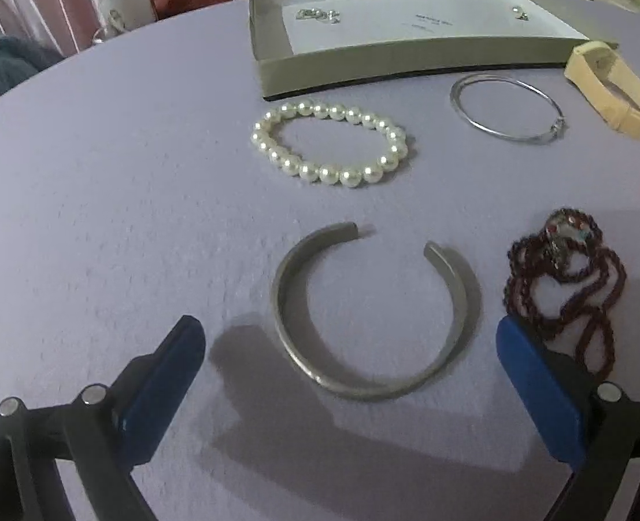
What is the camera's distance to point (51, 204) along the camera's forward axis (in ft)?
0.587

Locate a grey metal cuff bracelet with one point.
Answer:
(374, 314)

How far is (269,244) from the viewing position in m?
0.145

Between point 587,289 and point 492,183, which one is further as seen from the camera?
point 492,183

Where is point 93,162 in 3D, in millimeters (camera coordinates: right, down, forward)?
(-151, -59, 193)

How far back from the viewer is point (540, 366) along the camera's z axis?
0.077m

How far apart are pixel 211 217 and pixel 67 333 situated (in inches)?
3.55

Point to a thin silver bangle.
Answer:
(508, 107)

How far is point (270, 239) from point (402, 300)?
0.059 m

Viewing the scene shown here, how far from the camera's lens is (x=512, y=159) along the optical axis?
15.5cm

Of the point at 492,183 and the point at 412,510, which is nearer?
the point at 412,510

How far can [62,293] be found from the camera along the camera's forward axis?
0.144 m

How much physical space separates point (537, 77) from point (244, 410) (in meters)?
0.265

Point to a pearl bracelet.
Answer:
[331,145]

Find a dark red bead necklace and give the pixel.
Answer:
(564, 286)

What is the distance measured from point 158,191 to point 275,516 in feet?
0.510

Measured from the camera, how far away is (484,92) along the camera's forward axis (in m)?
0.185

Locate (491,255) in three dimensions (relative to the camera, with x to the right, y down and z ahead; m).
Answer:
(0.068, -0.001, 0.130)

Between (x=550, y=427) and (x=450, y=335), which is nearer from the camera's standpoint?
(x=550, y=427)

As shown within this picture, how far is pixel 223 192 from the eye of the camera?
163 mm

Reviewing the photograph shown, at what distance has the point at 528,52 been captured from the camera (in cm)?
18.5
